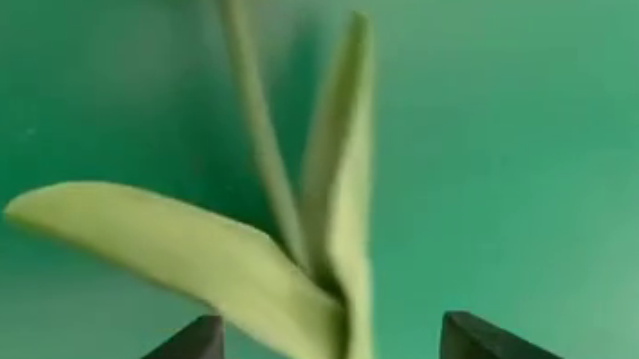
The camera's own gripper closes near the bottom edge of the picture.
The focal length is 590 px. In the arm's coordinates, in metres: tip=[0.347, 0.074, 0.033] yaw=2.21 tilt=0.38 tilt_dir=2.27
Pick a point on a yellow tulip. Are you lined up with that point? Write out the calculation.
Yellow tulip: pixel (268, 139)
Going straight down, the gripper lands at: (277, 298)
Gap right in the image ≈ 0.001 m
Gap up in the image ≈ 0.034 m
Image right, in the arm's axes = (cos(yaw), sin(yaw)) = (cos(2.21), sin(2.21)) = (-0.597, 0.803)
Image up, in the arm's axes = (-sin(yaw), cos(yaw)) = (-0.803, -0.597)
Move = gap right · image right + gap up · image up = 0.001 · (-0.597, 0.803) + 0.034 · (-0.803, -0.597) = (-0.028, -0.019) m
Target = tip + move = (0.347, 0.074) + (-0.028, -0.019) = (0.319, 0.055) m
Length of the move = √((-0.028)² + (-0.019)²) = 0.034 m
Lined up (within 0.02 m)? 0.034 ≥ 0.02, so no
